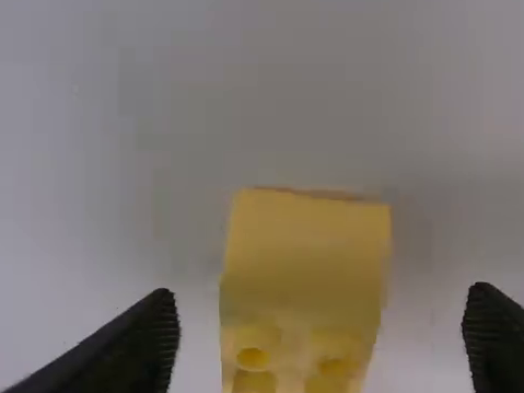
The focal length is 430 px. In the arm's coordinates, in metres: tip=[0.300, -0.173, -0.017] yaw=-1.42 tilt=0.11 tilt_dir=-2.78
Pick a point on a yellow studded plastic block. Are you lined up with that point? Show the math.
Yellow studded plastic block: pixel (304, 266)
Going straight down, the gripper lands at: (322, 310)
Offset right in the image ~ -0.003 m
Offset up in the image ~ 0.019 m
Image right, in the arm's axes = (cos(yaw), sin(yaw)) = (cos(-1.42), sin(-1.42)) = (0.150, -0.989)
Image up, in the arm's axes = (-sin(yaw), cos(yaw)) = (0.989, 0.150)
Move = offset right * image right + offset up * image up = -0.003 * (0.150, -0.989) + 0.019 * (0.989, 0.150) = (0.018, 0.006) m
New position = tip + move = (0.300, -0.173) + (0.018, 0.006) = (0.318, -0.167) m
Distance to move = sqrt(0.018**2 + 0.006**2) = 0.019 m
Lined up (within 0.02 m)? 0.019 < 0.02, so yes
